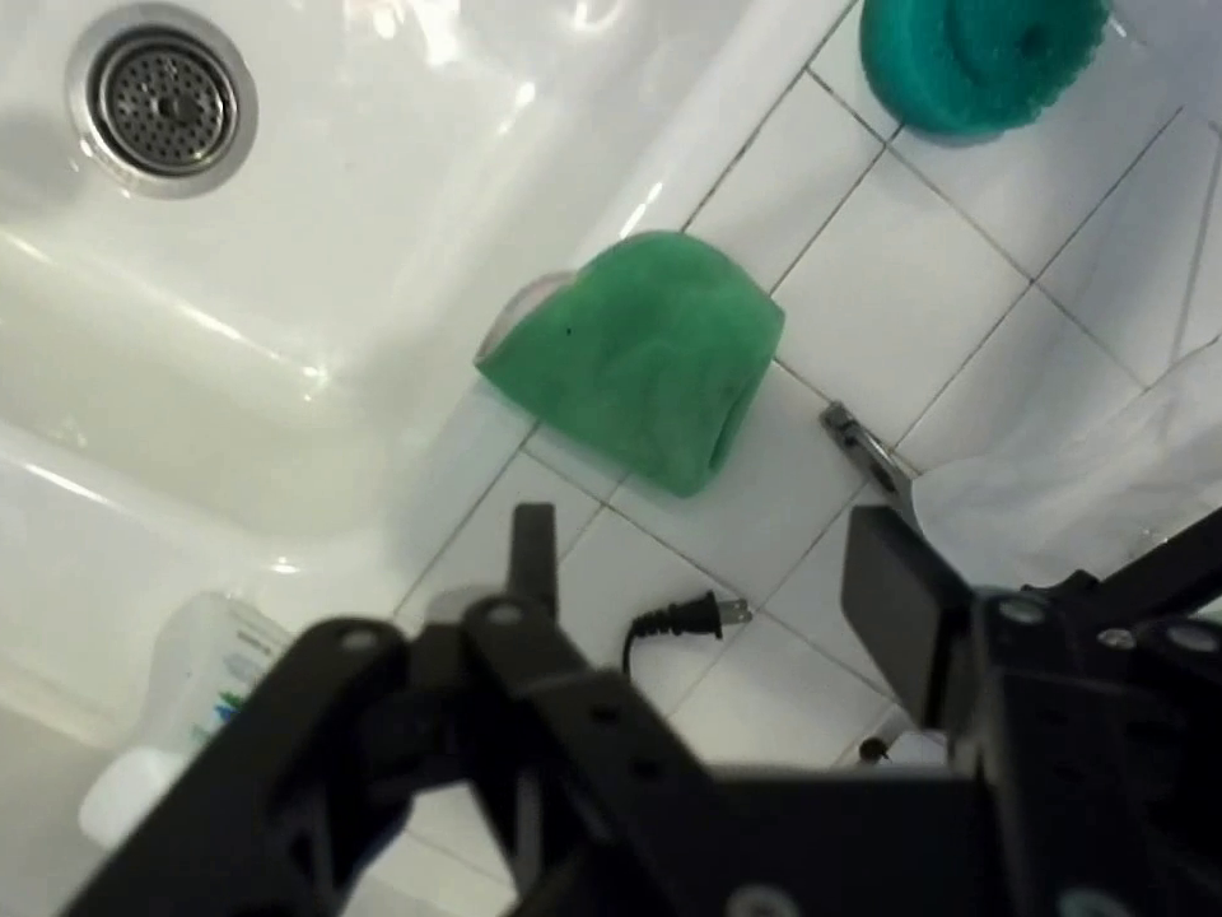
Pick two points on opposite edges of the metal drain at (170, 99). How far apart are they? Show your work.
Actual span ≈ 10.9 cm
Edges: (73, 110), (253, 90)
Span in pixels = sqrt((253 - 73)^2 + (110 - 90)^2) = 181 px
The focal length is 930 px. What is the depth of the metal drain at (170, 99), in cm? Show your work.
Depth = focal length * actual span / span in pixels = 930 * 10.9 / 181 = 56.0 cm
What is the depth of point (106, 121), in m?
0.583
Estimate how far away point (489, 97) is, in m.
0.609
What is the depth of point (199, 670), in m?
0.403
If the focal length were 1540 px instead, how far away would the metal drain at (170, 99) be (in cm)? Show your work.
Depth = focal length * actual span / span in pixels = 1540 * 10.9 / 181 = 92.7 cm
